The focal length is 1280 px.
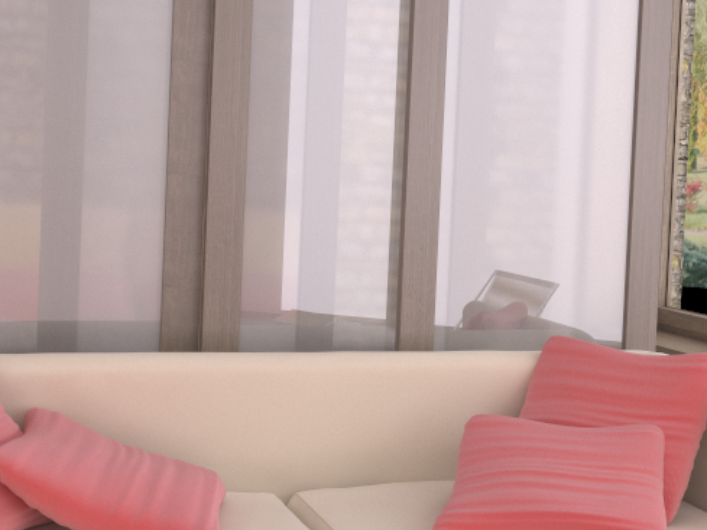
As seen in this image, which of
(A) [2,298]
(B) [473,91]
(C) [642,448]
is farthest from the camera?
(B) [473,91]

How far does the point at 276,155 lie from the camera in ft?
11.3

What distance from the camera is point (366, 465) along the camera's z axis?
10.7 ft

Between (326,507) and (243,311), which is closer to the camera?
(326,507)

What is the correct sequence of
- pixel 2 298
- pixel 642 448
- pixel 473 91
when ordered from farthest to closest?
1. pixel 473 91
2. pixel 2 298
3. pixel 642 448

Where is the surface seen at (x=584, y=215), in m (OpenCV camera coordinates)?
(0.66, -0.14, 3.67)

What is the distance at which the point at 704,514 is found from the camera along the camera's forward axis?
310 cm

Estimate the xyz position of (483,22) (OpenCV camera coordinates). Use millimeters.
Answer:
(361, -674, 3525)

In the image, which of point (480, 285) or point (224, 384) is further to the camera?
point (480, 285)

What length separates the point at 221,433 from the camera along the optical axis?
3.14 m

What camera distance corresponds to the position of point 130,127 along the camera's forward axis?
11.0 ft

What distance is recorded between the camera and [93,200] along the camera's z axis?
3.34 metres

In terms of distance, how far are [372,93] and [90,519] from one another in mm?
1468

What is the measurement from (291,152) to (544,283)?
82 cm

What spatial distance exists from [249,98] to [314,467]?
978mm

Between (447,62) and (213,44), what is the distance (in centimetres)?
65

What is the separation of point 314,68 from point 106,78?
0.55 metres

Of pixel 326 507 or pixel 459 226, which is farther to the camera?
pixel 459 226

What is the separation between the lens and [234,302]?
11.2 feet

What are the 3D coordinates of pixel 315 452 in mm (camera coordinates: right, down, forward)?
(-93, 465, 3211)

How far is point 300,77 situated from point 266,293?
590mm

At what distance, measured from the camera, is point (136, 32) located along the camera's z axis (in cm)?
334

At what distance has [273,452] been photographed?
3180 millimetres
